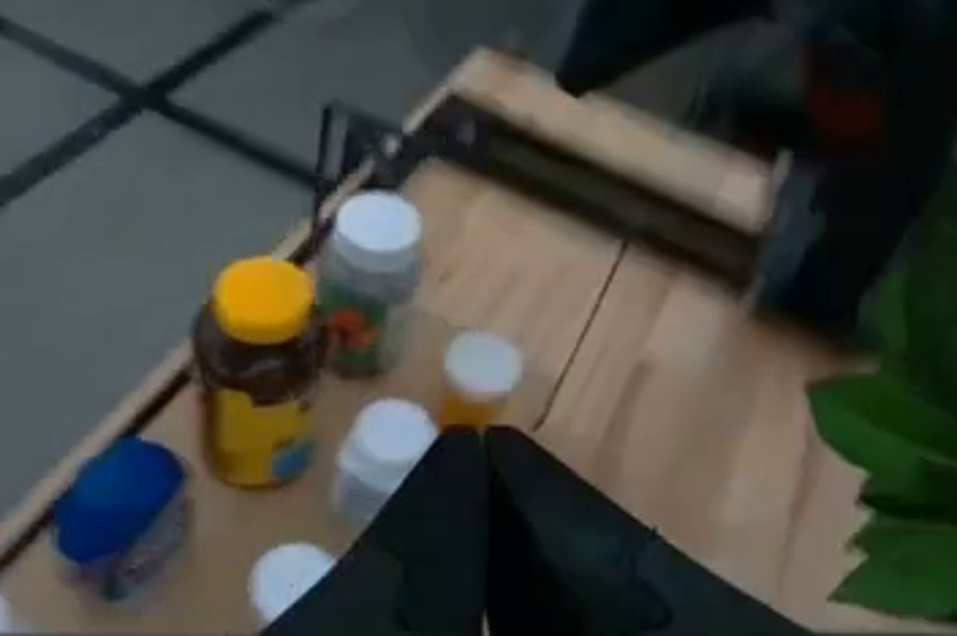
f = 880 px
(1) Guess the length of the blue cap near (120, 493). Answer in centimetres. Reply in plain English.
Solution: The length of the blue cap near (120, 493) is about 6.2 centimetres.
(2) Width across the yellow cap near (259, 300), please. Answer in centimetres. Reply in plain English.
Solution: For the yellow cap near (259, 300), the width is 4.7 centimetres.
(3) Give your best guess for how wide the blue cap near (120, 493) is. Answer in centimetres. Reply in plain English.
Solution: To fit around the blue cap near (120, 493), the fingers should spread 4.1 centimetres.
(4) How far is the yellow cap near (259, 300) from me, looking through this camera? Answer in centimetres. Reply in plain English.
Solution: The camera is separated from the yellow cap near (259, 300) by 43.3 centimetres.
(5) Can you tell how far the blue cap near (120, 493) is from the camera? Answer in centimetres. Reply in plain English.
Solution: The estimated depth of the blue cap near (120, 493) from the camera is 39.9 centimetres.
